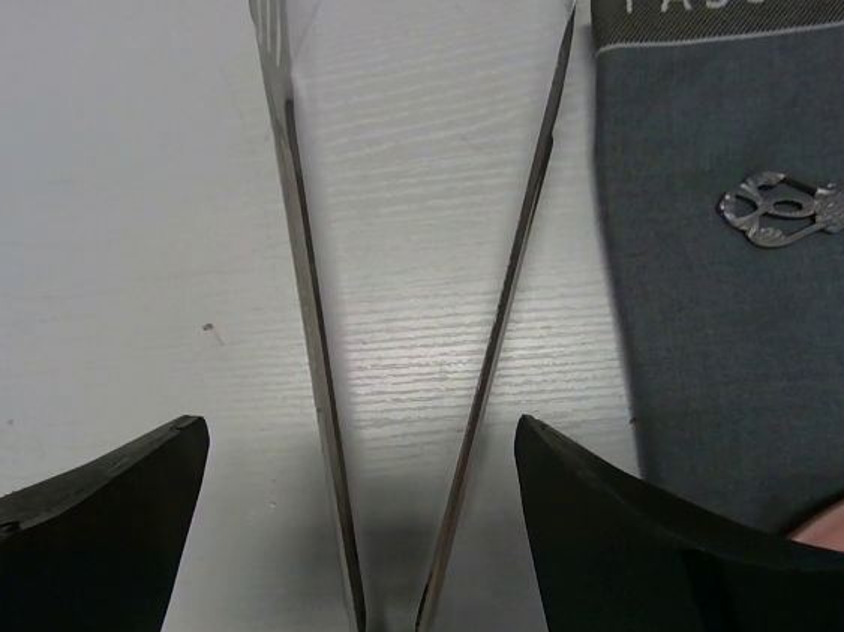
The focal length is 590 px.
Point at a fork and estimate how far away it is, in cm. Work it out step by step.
Position in the image: (789, 207)
Opposite edges: (790, 177), (790, 244)
Size in the image = 244 - 177 = 67 px
Physical size ≈ 2.2 cm
Depth = focal length * physical size / size in the image = 590 * 2.2 / 67 = 19.4 cm
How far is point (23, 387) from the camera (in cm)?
22.7
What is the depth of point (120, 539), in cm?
10.3
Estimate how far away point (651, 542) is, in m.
0.077
